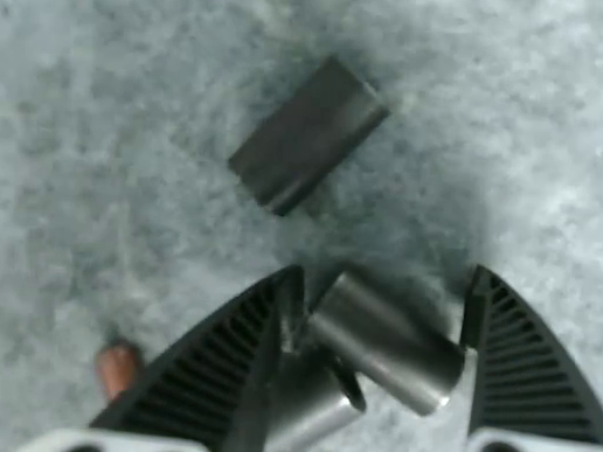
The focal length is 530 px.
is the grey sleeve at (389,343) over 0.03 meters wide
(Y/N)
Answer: N
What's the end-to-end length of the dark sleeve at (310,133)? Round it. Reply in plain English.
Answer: It comes to about 0.03 meters.
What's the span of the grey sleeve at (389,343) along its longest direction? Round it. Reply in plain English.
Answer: 0.03 meters, roughly.
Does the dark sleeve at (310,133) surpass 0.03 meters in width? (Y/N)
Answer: N
